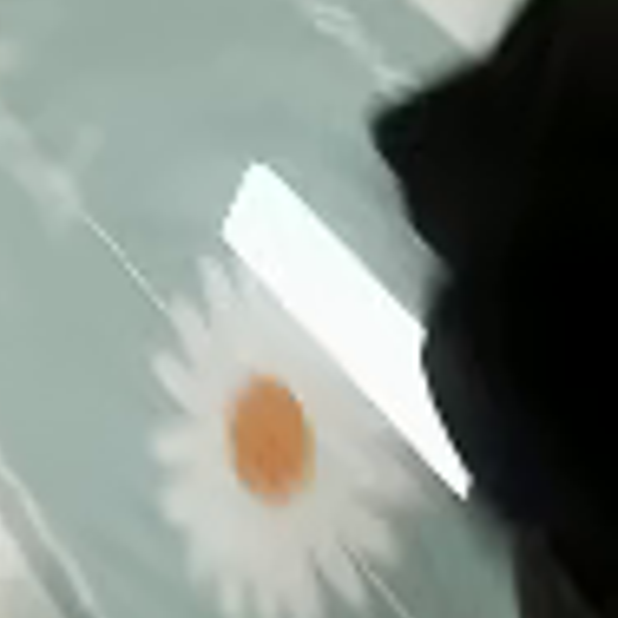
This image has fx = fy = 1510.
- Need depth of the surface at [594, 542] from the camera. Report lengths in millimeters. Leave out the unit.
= 340
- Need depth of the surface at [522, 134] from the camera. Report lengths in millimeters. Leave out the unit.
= 341
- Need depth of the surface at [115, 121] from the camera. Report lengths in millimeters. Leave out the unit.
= 496
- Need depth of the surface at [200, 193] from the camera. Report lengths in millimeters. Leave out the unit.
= 461
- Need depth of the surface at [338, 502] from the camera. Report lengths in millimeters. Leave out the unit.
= 424
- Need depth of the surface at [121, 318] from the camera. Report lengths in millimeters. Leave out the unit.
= 504
